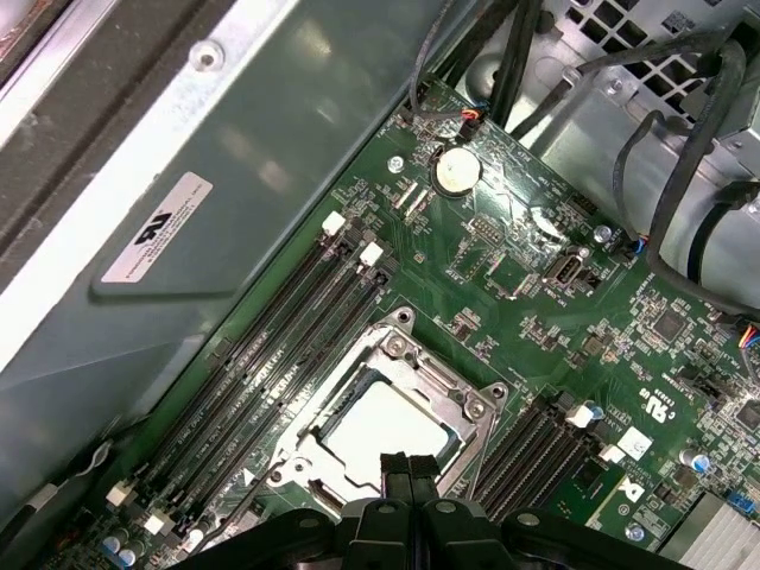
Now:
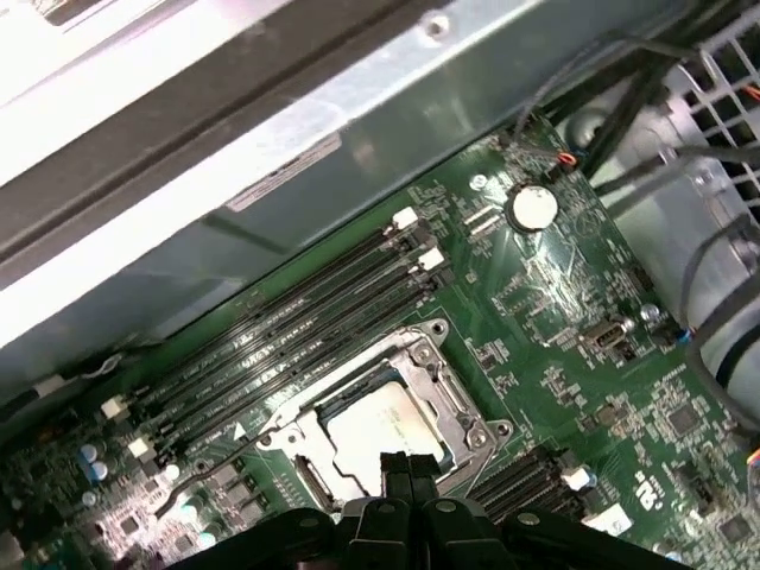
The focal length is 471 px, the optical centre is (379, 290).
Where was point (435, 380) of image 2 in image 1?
[416, 367]
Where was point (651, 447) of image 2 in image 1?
[646, 361]
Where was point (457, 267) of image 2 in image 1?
[402, 252]
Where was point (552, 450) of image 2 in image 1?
[551, 396]
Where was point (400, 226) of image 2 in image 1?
[332, 232]
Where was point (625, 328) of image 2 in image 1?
[580, 257]
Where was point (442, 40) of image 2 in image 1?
[216, 70]
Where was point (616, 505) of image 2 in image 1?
[631, 428]
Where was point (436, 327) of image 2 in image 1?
[401, 316]
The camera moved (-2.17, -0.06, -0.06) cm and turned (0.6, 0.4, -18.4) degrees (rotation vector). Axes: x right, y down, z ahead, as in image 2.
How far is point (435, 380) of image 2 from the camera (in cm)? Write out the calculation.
Match in image 1: (416, 367)
Lens distortion: small
Without the rotation = (416, 367) rotated by (-0.6, -0.4, 18.4) degrees = (386, 379)
Shift in x = 386 - 435 = -49 px
Pixels from centre = 386 - 379 = 7 px
Depth = (focal length * move right - pixels from centre * move ahead) / shift = (471 * (-2.17) - 7 * (-0.06)) / (-49) = (-1022.07 - (-0.42)) / (-49) = -1021.65 / (-49) = 20.8 cm
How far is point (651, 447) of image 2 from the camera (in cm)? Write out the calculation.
Match in image 1: (646, 361)
Lens distortion: small
Without the rotation = (646, 361) rotated by (-0.6, -0.4, 18.4) degrees = (606, 446)
Shift in x = 606 - 651 = -45 px
Pixels from centre = 606 - 379 = 227 px
Depth = (focal length * move right - pixels from centre * move ahead) / shift = (471 * (-2.17) - 227 * (-0.06)) / (-45) = (-1022.07 - (-13.62)) / (-45) = -1008.45 / (-45) = 22.4 cm
